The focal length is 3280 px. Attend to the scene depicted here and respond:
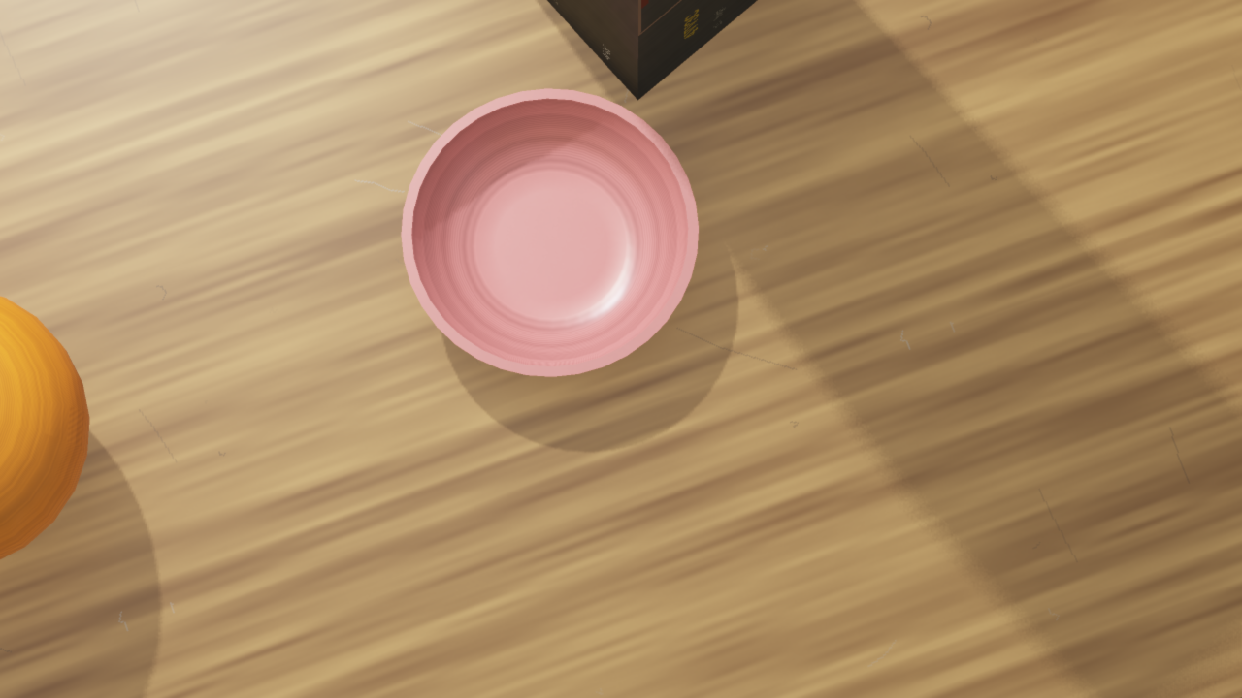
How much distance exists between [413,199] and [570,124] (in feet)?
0.171

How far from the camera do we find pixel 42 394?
895 millimetres

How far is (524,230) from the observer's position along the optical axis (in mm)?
962

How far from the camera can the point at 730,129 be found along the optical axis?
0.973 metres

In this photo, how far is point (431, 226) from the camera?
3.131 feet

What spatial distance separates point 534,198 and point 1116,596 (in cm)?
20.5

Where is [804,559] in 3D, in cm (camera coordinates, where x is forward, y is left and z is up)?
(94.6, -5.3, -6.1)

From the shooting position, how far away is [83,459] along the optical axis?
917mm

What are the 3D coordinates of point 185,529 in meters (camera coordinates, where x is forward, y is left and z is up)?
(0.948, 0.126, -0.052)

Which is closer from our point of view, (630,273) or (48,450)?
(48,450)

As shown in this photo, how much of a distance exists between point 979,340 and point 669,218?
0.098 m

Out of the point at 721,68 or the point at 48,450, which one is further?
the point at 721,68

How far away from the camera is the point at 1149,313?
3.152 ft

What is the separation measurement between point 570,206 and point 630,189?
1.8cm

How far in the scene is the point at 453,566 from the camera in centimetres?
94.5

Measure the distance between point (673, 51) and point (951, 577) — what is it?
0.173 metres

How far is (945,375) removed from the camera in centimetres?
95.7

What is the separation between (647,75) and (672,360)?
0.274ft

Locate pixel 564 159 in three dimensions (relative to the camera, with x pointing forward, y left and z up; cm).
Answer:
(96.6, 1.7, 5.6)

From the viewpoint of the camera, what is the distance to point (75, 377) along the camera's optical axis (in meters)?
0.913
